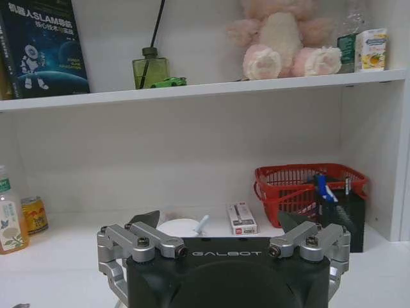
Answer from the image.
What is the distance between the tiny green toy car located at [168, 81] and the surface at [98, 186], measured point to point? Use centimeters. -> 43.8 centimeters.
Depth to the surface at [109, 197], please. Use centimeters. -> 78.9 centimeters.
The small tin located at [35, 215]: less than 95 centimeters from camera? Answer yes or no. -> Yes.
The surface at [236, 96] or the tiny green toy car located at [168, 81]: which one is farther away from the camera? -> The surface at [236, 96].
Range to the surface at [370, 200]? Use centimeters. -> 58.7 centimeters.
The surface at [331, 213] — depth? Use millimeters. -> 482 millimeters.
